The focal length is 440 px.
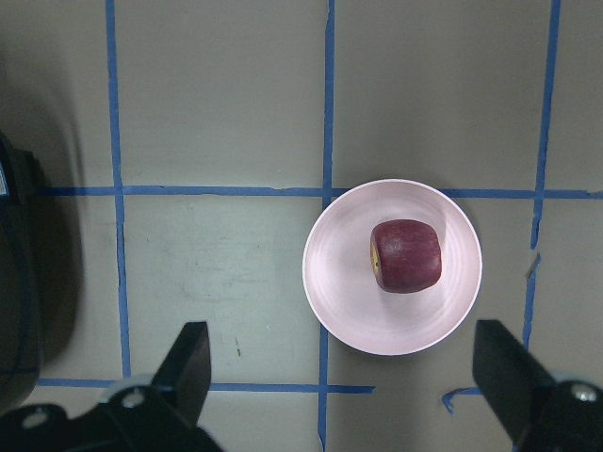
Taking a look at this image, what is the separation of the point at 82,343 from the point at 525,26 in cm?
61.9

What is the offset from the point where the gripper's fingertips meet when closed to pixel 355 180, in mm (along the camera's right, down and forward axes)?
(41, -88, 338)

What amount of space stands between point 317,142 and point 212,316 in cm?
23.8

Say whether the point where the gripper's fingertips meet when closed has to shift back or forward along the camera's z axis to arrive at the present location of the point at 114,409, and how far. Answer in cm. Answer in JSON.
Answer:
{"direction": "back", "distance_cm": 6.3}

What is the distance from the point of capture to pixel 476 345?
145 millimetres

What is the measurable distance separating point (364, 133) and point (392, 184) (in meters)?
0.07

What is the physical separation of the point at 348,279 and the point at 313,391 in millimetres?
147

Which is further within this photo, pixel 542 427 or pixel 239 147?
pixel 239 147

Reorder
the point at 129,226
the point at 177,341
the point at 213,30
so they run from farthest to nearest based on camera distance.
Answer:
the point at 129,226
the point at 213,30
the point at 177,341

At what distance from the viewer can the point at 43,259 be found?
516 millimetres

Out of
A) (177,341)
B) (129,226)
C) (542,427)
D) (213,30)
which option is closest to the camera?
(542,427)

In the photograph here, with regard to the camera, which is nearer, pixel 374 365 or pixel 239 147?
pixel 239 147

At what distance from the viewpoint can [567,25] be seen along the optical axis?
0.47m

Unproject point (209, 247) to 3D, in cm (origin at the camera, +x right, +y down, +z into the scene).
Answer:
(-11.5, 2.7, 51.1)

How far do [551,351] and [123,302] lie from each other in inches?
20.06

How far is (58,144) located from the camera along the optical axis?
49.6cm

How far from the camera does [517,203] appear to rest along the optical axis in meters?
0.50

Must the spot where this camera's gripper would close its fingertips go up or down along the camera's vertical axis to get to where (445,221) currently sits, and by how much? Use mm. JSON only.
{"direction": "up", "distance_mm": 41}

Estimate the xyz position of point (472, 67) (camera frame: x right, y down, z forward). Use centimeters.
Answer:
(17.7, -17.0, 47.7)

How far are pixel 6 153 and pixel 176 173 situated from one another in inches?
6.36

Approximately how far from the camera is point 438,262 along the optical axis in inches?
17.01

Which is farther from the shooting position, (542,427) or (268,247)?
(268,247)

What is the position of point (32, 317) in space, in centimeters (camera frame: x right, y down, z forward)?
(-29.8, 10.1, 47.3)

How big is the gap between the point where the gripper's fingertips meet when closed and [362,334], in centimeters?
36.5

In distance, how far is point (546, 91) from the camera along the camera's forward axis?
0.48 metres

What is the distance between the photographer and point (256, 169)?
497mm

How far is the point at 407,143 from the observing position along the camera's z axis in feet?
1.61
